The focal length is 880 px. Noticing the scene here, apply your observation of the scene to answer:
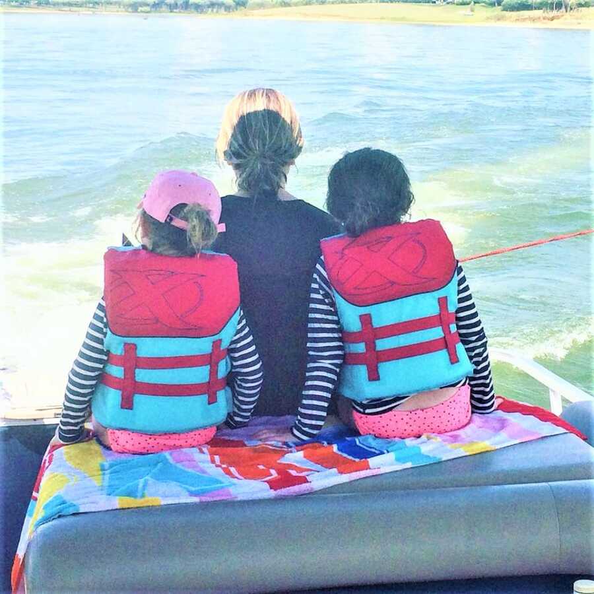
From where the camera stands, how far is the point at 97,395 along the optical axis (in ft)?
4.64

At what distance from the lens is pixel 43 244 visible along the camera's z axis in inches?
254

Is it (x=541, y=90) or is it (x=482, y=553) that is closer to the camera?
(x=482, y=553)

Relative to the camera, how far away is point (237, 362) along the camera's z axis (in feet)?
4.81

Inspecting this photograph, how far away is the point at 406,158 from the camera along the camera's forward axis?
315 inches

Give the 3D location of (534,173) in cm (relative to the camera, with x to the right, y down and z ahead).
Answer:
(220, -115, 812)

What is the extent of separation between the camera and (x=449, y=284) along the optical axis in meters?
1.45

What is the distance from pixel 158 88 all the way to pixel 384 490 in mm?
9475

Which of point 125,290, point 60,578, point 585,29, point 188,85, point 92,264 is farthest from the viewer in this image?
point 585,29

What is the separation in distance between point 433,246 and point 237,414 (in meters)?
0.45

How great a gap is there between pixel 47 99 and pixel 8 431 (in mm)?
8552

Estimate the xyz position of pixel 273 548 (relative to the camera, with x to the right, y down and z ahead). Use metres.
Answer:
(-0.03, 0.34, 1.17)

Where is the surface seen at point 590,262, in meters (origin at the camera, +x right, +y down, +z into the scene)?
(2.18, -0.26, 6.52)

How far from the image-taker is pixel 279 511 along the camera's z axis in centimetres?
120

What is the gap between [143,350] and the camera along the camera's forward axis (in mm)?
1349

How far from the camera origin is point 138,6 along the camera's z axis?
38.0 ft

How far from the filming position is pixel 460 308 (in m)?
1.50

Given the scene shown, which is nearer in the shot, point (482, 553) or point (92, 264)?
point (482, 553)

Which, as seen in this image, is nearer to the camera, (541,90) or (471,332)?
(471,332)

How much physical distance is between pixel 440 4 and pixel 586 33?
2.09 meters

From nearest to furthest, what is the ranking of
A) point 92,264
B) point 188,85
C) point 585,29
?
point 92,264 < point 188,85 < point 585,29

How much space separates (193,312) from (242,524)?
13.4 inches

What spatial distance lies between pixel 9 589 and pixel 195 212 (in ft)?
2.17
